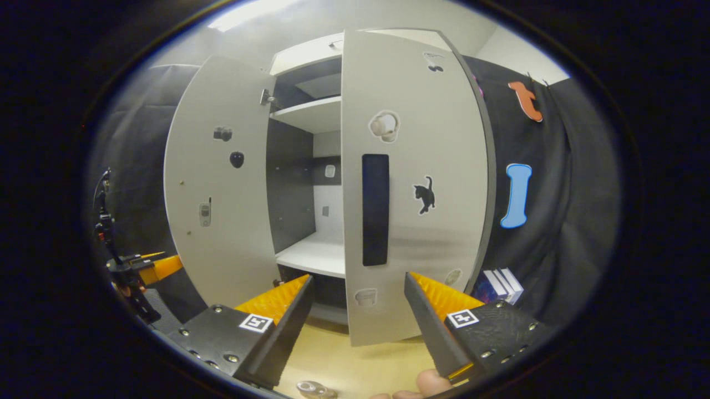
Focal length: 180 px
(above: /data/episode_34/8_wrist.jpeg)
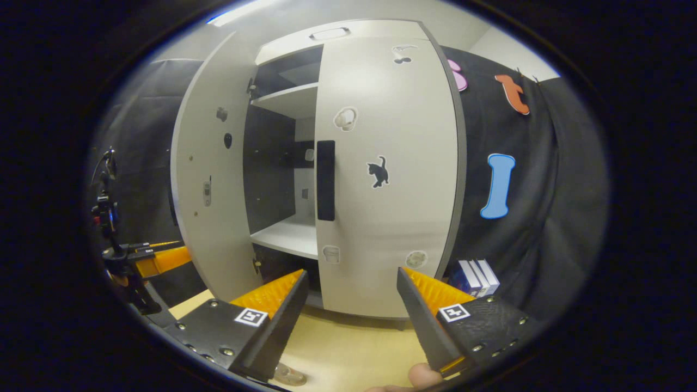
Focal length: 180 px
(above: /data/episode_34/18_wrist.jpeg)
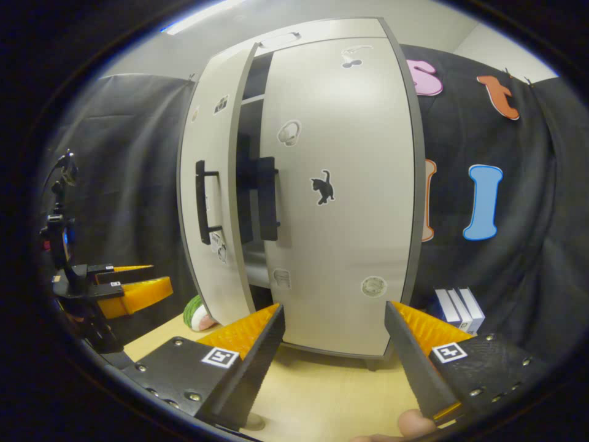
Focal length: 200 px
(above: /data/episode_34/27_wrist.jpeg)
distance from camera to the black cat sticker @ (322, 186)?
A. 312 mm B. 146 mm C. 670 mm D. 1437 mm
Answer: A
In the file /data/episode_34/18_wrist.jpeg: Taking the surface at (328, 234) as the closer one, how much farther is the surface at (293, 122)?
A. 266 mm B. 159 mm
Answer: A
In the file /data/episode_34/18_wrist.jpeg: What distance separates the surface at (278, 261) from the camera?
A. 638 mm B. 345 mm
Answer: A
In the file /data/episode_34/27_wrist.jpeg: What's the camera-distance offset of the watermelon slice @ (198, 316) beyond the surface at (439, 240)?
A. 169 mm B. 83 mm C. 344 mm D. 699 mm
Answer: B
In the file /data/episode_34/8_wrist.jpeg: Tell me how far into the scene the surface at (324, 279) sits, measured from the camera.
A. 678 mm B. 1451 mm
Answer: A
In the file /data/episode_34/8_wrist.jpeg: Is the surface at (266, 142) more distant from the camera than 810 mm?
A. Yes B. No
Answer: B
